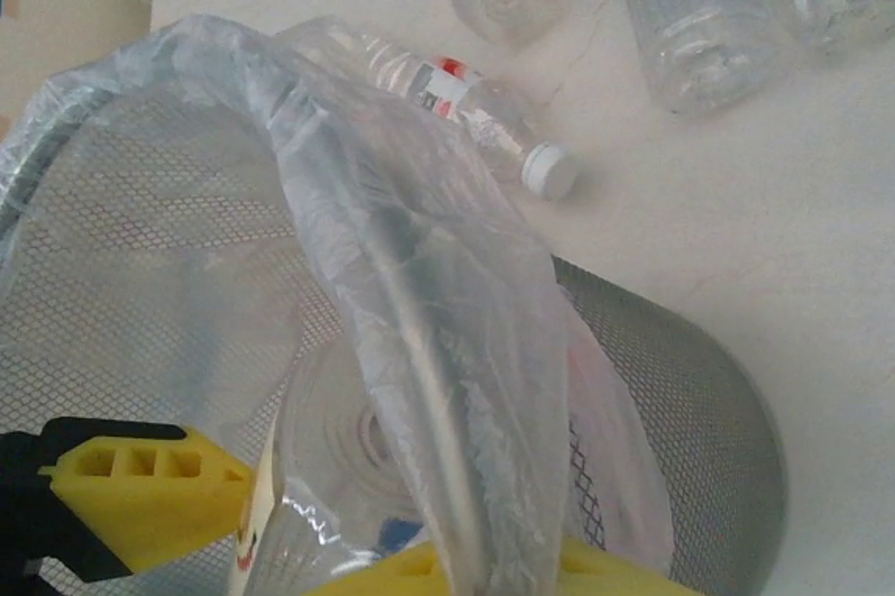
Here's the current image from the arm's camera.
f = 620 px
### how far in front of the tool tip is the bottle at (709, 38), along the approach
26.3 cm in the pointing direction.

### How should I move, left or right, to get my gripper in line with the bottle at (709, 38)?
That's right.

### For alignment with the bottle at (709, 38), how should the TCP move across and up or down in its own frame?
Shift 9.9 cm right and 7.3 cm up.

